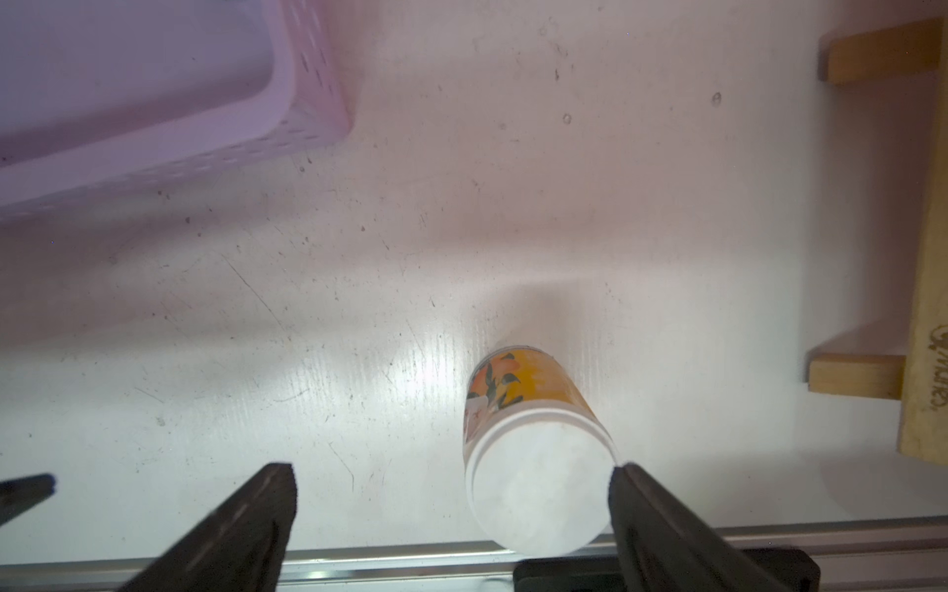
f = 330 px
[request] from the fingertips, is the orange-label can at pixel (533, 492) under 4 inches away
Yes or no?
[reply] yes
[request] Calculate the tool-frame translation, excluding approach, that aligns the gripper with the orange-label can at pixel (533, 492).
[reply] 1.2 inches right / 1.7 inches down
